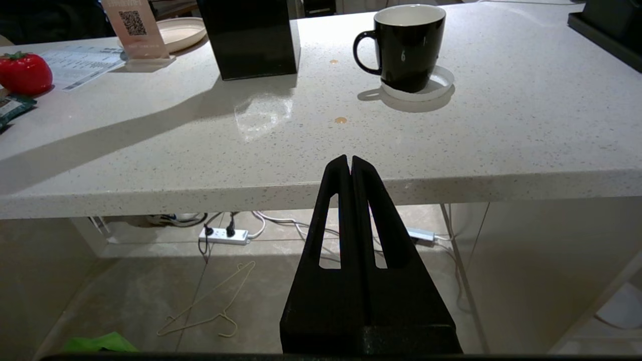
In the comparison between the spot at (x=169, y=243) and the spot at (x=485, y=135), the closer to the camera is the spot at (x=485, y=135).
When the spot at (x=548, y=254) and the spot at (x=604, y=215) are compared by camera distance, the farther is the spot at (x=548, y=254).
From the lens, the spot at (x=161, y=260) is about 137.1 centimeters away.
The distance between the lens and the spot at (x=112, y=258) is 140.6 centimeters.
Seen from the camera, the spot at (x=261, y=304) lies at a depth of 119.9 centimeters.
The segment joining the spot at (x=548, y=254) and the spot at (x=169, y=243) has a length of 137.3 centimeters.
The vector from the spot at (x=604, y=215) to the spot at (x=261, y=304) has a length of 104.7 centimeters.
